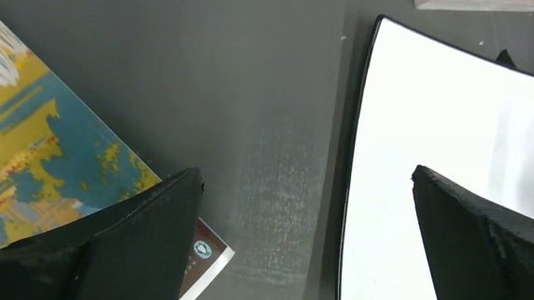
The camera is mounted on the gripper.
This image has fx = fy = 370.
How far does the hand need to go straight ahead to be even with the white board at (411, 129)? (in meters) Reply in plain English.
Along the gripper's pointing direction, the white board at (411, 129) lies ahead of the fingertips by 0.090 m.

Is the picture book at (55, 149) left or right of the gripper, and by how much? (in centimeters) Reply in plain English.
To be in line with the picture book at (55, 149), the fingertips should slide 11.9 cm left.

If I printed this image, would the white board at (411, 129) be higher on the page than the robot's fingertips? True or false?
True.

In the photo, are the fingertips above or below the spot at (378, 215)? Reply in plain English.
In the photo, the fingertips are above the spot at (378, 215).

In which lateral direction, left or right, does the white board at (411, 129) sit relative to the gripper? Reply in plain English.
To line up with the white board at (411, 129), the gripper must shift right.

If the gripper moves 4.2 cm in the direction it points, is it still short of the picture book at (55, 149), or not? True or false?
False.

